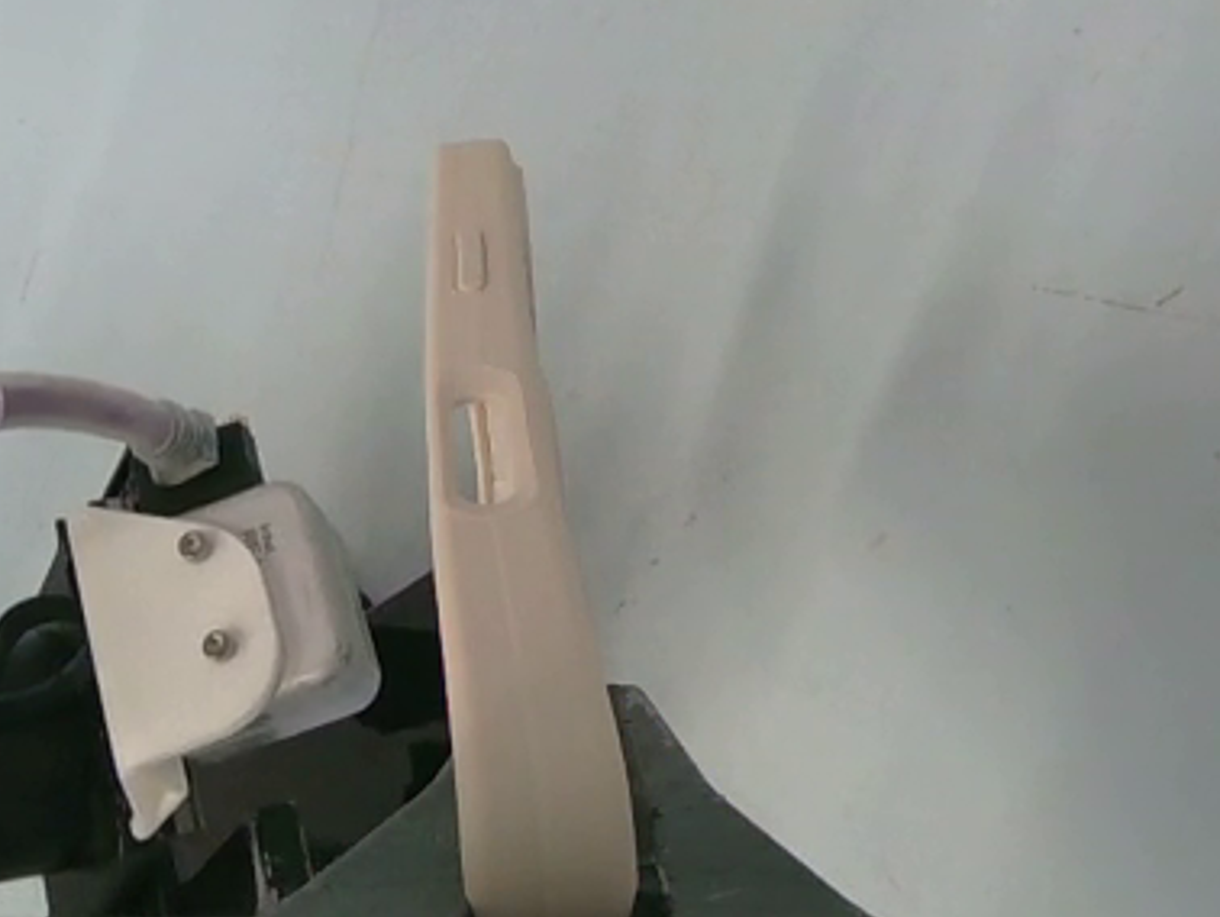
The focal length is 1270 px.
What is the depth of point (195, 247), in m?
0.51
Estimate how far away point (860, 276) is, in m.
0.33
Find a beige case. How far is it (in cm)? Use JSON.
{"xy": [550, 870], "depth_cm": 8.9}
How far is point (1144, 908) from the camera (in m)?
0.26
